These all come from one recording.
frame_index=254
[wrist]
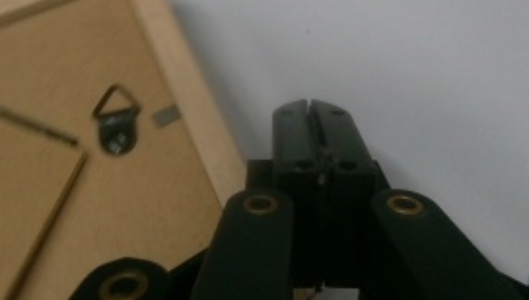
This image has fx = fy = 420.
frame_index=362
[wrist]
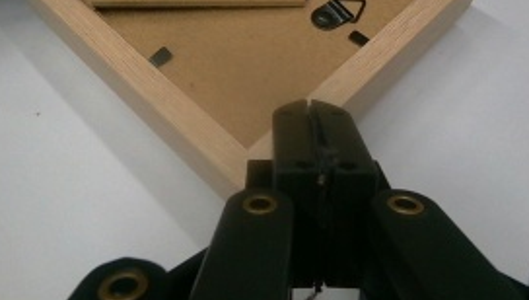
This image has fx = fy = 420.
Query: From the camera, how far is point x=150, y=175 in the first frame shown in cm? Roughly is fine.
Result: around 11 cm
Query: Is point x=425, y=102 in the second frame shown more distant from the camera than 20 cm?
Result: no
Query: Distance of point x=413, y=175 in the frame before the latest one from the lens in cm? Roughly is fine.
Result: around 13 cm
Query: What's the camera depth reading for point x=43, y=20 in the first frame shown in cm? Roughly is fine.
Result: around 12 cm
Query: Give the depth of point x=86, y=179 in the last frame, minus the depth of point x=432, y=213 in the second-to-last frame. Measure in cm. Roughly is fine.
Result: 7 cm
